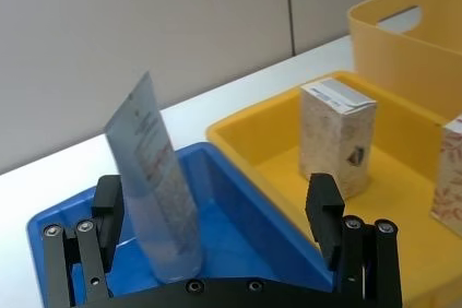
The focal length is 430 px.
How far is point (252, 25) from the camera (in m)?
0.58
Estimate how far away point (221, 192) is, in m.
0.39
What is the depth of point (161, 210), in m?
0.29
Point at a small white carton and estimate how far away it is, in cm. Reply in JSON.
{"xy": [335, 113], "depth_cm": 33.8}
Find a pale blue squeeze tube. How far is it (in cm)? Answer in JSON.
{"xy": [161, 206], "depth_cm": 29.2}
